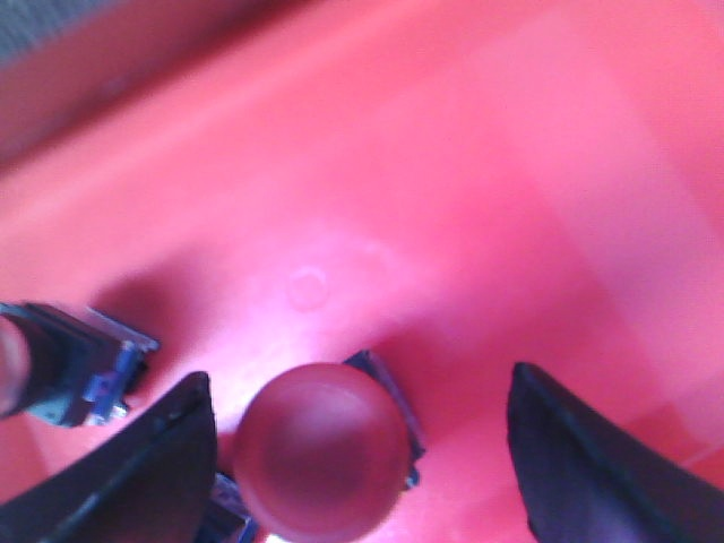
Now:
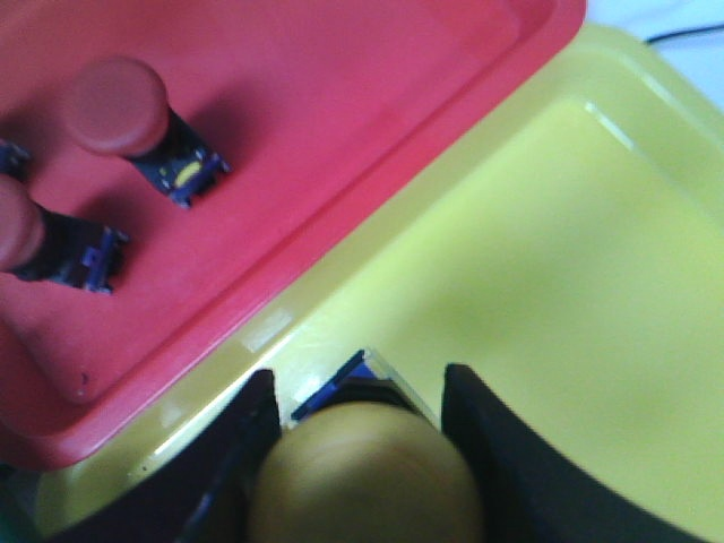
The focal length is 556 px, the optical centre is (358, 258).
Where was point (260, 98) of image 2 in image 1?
[484, 328]
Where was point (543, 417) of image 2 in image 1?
out of view
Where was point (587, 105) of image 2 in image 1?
out of view
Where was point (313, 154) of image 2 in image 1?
hidden
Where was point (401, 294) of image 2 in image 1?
out of view
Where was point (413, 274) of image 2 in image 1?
out of view
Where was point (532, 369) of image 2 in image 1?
out of view
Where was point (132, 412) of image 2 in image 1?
out of view
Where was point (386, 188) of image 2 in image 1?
out of view
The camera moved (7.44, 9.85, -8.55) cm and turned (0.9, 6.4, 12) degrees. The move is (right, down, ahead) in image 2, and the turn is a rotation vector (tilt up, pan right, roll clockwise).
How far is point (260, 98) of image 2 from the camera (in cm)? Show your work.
Match in image 1: (484, 328)
Lens distortion: small
Without the rotation = (484, 328) rotated by (-0.9, -6.4, -12) degrees = (433, 315)
Parallax in y = 315 - 98 = 217 px
Pixels from centre = 315 - 258 = 57 px
Depth = (focal length * move down - pixels from centre * move ahead) / parallax = (556 * 9.85 - 57 * (-8.55)) / 217 = (5476.6 - (-487.35)) / 217 = 5963.95 / 217 = 27.5 cm
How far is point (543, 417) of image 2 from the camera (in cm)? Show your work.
Match in image 1: out of view, so can't triangulate
Depth by eye: about 24.4 cm
